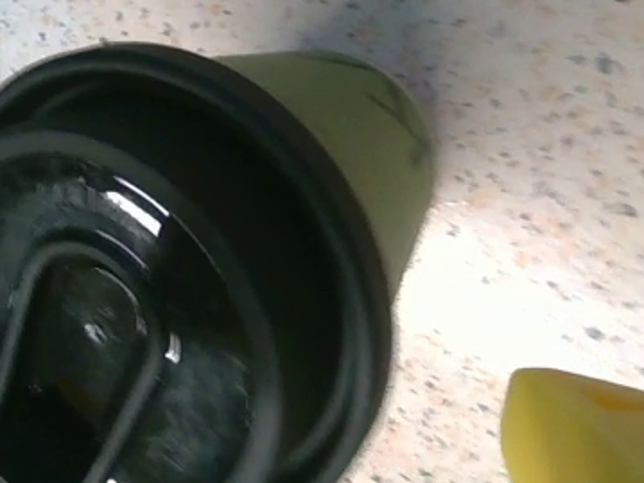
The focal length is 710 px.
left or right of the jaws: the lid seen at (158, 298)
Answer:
left
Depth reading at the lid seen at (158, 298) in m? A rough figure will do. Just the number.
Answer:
0.11
